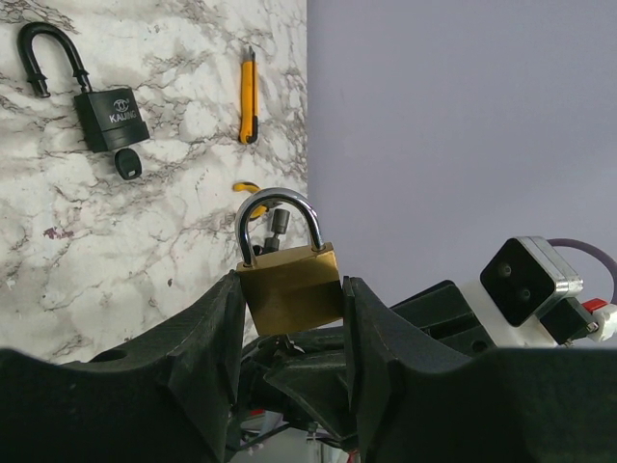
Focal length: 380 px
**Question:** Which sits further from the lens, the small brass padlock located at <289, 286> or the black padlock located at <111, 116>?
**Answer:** The black padlock, it's more distant.

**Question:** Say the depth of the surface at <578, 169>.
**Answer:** The surface at <578, 169> sits about 0.693 metres away.

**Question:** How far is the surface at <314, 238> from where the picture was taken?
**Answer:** It's 0.138 metres away.

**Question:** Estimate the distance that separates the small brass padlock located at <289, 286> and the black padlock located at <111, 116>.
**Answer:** My estimate is 0.270 metres.

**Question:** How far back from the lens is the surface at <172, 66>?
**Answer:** Roughly 0.424 metres.

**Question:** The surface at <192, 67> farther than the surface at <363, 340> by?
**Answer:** 0.376 metres farther.

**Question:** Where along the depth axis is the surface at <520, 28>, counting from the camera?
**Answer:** 0.704 metres, roughly.

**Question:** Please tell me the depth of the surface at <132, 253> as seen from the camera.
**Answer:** 0.380 metres, roughly.

